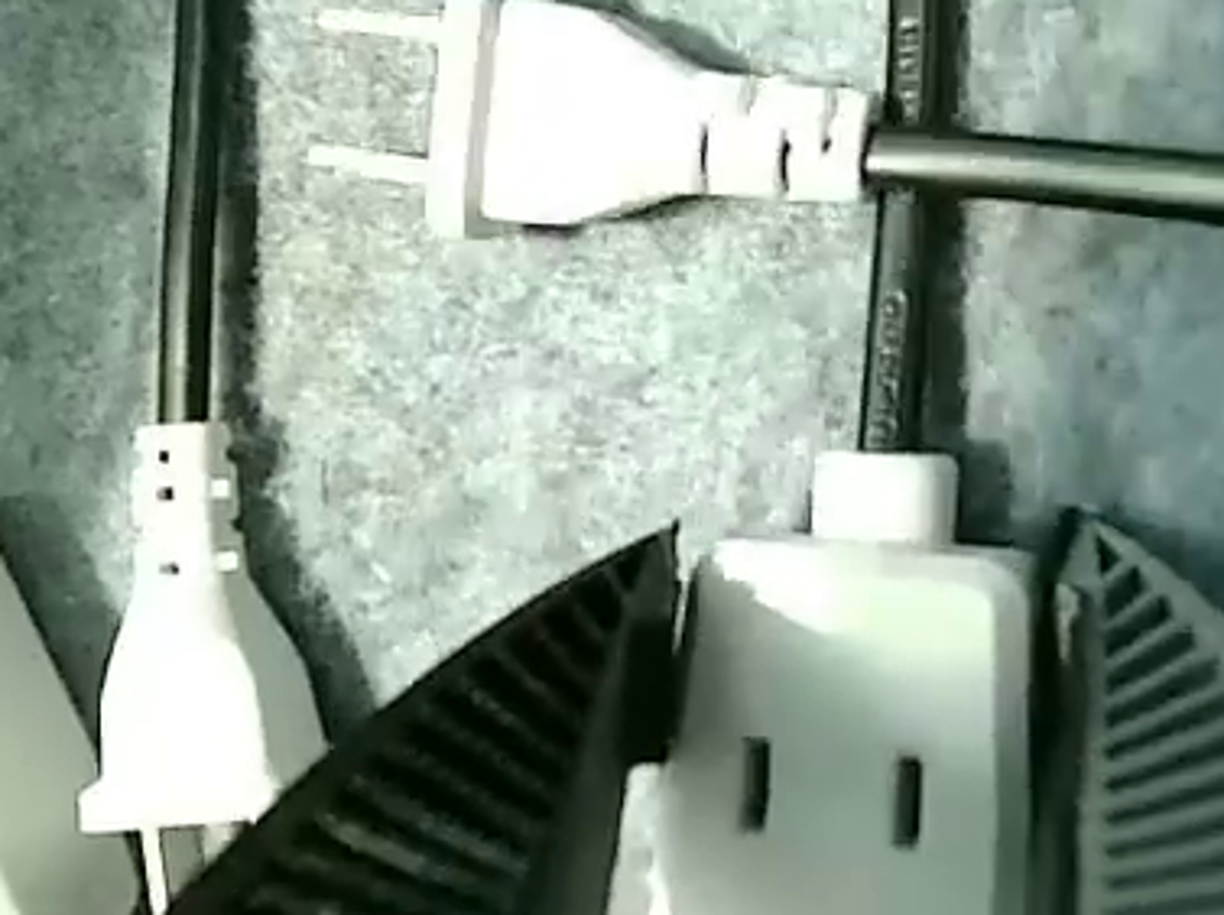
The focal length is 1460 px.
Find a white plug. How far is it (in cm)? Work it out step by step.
Position in the image: (209, 721)
Edge pixels: (112, 655), (311, 687)
Apparent size = √((311 - 112)² + (687 - 655)²) = 202 px
True size ≈ 2.3 cm
Distance = focal length × true size / apparent size = 1460 × 2.3 / 202 = 16.6 cm
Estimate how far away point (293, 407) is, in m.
0.174
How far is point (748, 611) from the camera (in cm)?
12.5
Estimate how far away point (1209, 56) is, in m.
0.134
